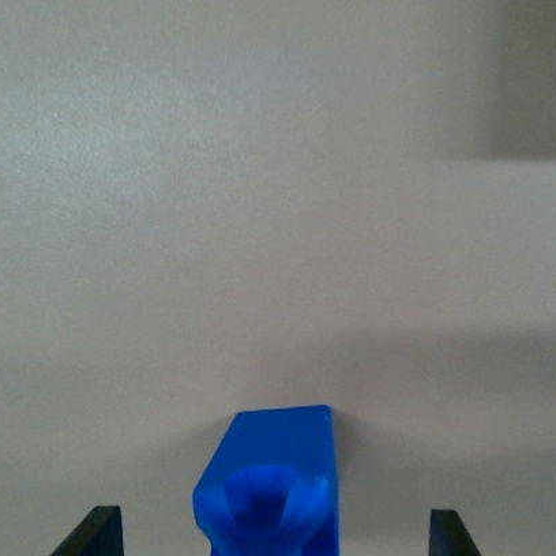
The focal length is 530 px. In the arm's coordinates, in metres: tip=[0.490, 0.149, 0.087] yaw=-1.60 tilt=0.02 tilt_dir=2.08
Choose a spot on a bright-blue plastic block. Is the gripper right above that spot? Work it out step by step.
Bright-blue plastic block: at (265, 493)
Spot straight below the gripper: (291, 475)
Offset right in the image ≈ -0.009 m
Offset up in the image ≈ -0.005 m
Image right, in the arm's axes = (cos(yaw), sin(yaw)) = (cos(-1.60), sin(-1.60)) = (-0.029, -1.000)
Image up, in the arm's axes = (-sin(yaw), cos(yaw)) = (1.000, -0.029)
Move = offset right × image right + offset up × image up = -0.009 × (-0.029, -1.000) + (-0.005) × (1.000, -0.029) = (-0.005, 0.009) m
New position = tip + move = (0.490, 0.149) + (-0.005, 0.009) = (0.485, 0.158) m
Distance to move = √((-0.005)² + 0.009²) = 0.010 m
Lined up (within 0.02 m)? 0.010 < 0.02, so yes
